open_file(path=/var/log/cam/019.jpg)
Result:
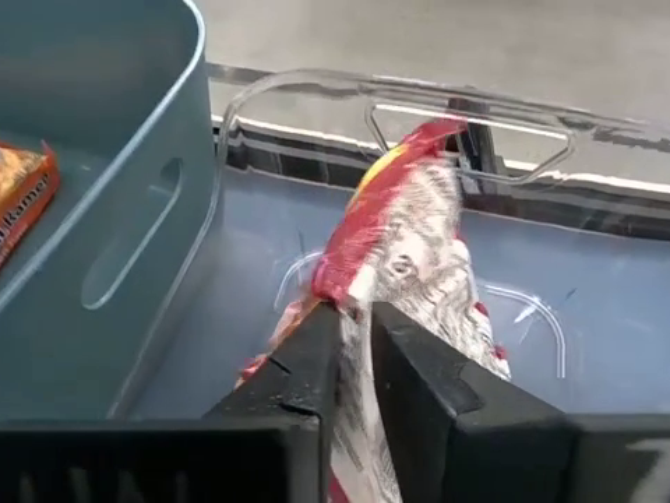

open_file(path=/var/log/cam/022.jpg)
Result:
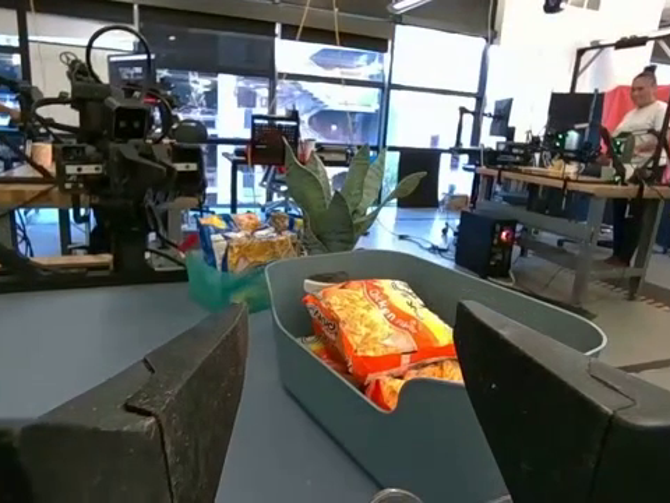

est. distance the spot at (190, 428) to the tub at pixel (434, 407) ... 21 cm
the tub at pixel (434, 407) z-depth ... 26 cm
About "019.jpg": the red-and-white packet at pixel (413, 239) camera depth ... 13 cm
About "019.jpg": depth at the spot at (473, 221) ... 26 cm
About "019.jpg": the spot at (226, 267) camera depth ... 24 cm
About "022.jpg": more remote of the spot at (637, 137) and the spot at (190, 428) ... the spot at (637, 137)
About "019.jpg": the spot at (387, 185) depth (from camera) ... 13 cm
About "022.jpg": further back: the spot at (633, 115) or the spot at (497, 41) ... the spot at (497, 41)
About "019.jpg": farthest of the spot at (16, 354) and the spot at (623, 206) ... the spot at (623, 206)
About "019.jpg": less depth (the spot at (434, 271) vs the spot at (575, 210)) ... the spot at (434, 271)
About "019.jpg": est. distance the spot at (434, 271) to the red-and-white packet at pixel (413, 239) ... 1 cm
